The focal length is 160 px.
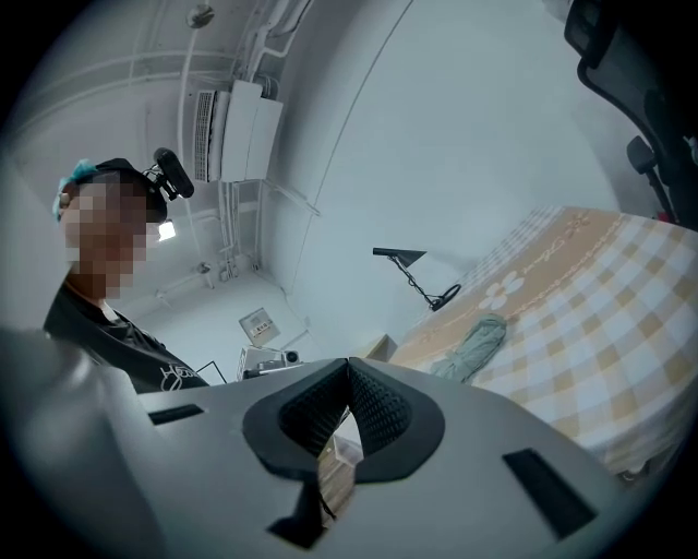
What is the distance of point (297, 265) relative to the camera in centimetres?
223.1

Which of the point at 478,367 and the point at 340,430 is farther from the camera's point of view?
the point at 340,430

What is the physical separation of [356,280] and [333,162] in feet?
3.686

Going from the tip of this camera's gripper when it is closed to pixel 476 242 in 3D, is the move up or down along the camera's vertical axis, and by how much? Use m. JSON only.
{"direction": "up", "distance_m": 0.266}

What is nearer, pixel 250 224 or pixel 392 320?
pixel 392 320

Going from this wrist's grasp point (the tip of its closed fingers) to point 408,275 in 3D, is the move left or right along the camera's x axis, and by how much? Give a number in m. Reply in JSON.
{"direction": "right", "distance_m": 0.356}

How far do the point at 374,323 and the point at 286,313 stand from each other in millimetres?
1681

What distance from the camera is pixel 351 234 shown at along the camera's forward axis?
57.51 inches

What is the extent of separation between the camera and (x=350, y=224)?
1427 millimetres

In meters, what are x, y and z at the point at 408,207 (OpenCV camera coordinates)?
(0.416, -0.483, 1.065)

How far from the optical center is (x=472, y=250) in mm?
896

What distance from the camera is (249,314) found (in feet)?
7.934

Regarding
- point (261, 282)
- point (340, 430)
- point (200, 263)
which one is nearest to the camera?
point (340, 430)

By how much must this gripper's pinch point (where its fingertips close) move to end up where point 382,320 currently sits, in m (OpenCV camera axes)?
(0.348, 0.390, 1.526)

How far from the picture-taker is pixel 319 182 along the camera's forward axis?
145.8 centimetres

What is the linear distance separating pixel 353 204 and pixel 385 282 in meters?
0.724

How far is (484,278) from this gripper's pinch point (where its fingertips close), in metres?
0.790

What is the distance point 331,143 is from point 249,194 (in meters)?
1.594

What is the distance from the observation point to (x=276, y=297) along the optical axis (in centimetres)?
281.2

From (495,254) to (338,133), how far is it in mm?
1438

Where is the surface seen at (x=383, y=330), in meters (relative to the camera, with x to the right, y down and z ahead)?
(0.364, 0.563, 1.677)

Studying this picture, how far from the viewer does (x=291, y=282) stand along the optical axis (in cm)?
252.3

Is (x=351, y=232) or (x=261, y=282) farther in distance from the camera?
(x=261, y=282)

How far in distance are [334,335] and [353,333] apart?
45.2 centimetres

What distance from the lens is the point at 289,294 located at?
2.733 metres

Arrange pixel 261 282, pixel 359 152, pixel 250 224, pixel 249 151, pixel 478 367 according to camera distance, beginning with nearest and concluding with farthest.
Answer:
1. pixel 478 367
2. pixel 359 152
3. pixel 249 151
4. pixel 250 224
5. pixel 261 282

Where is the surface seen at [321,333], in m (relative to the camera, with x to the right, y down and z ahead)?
(-0.454, 0.924, 2.595)
